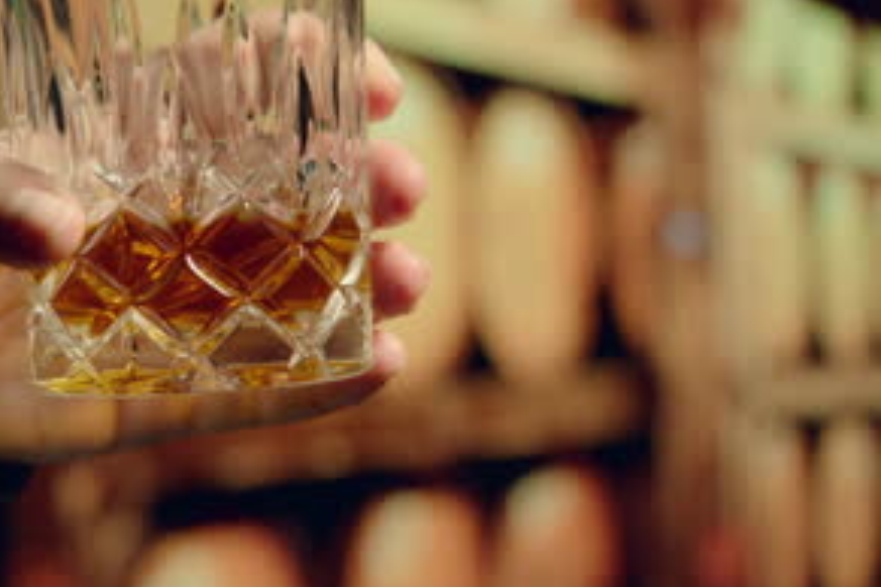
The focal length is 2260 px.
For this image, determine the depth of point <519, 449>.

4.46 m

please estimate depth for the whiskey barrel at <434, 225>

4.19 m

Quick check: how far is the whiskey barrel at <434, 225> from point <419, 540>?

0.58 m

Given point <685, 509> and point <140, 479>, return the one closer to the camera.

point <140, 479>

